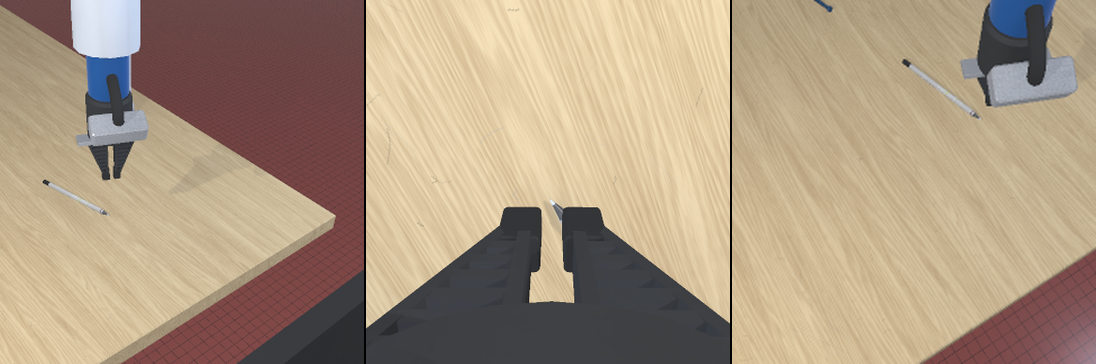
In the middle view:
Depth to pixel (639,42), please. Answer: 20.2 centimeters
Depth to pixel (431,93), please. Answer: 21.2 centimeters
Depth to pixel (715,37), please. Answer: 20.1 centimeters
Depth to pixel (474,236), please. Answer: 24.4 centimeters
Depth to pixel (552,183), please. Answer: 23.0 centimeters
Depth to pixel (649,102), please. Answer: 21.3 centimeters
